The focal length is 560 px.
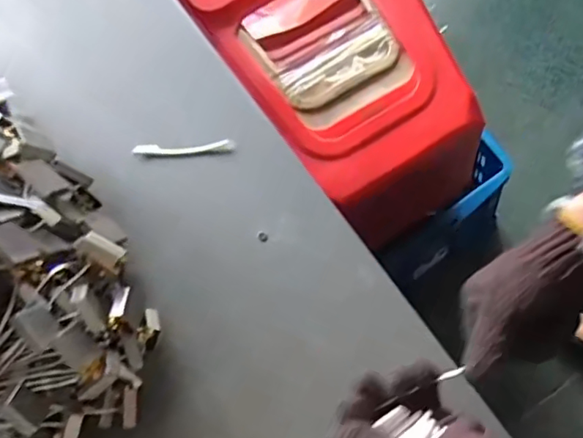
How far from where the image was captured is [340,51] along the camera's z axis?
0.733 metres

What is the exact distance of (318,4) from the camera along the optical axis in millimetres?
1079

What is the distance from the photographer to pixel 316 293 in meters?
0.542

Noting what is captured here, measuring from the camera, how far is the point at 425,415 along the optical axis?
378 millimetres

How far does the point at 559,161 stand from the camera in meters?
1.117

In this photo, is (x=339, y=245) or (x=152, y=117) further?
(x=152, y=117)

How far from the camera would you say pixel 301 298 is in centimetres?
54.2

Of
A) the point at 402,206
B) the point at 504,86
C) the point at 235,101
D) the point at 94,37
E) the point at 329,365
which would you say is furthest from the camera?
the point at 504,86

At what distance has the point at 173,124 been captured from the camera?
0.629 m

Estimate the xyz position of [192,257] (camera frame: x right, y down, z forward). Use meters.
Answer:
(-0.090, 0.039, 0.577)

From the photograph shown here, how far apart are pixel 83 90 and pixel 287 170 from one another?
25.0cm

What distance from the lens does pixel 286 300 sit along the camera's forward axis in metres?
0.545

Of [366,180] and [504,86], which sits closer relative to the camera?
[366,180]

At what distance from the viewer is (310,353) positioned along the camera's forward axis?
529 mm

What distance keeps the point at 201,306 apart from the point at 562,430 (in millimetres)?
870

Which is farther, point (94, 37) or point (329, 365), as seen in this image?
point (94, 37)

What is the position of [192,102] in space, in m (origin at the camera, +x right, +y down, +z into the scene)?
(-0.094, -0.118, 0.632)

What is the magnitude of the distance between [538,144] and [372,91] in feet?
1.974

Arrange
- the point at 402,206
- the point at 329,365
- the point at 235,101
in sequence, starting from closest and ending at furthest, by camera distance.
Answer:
1. the point at 329,365
2. the point at 235,101
3. the point at 402,206

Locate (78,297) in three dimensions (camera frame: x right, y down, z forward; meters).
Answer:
(-0.157, 0.062, 0.475)

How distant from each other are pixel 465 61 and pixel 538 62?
0.170m

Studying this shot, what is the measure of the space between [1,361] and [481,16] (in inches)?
43.94

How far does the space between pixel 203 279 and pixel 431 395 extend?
0.261 metres
